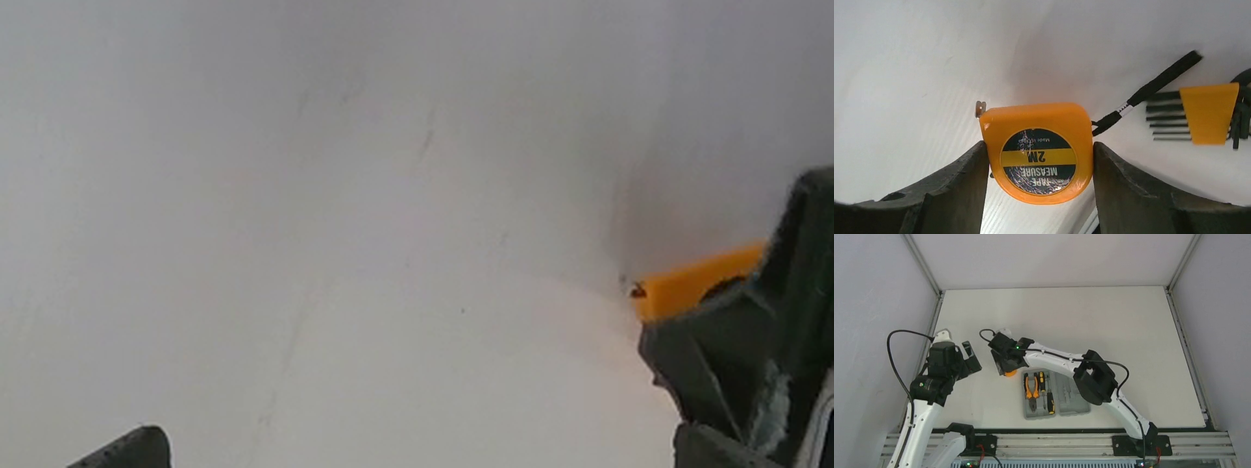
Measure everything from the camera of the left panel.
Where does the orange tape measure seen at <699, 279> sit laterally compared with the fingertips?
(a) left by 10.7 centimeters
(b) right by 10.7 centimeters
(b)
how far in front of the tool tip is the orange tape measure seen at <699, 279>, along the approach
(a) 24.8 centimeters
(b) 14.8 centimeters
(b)
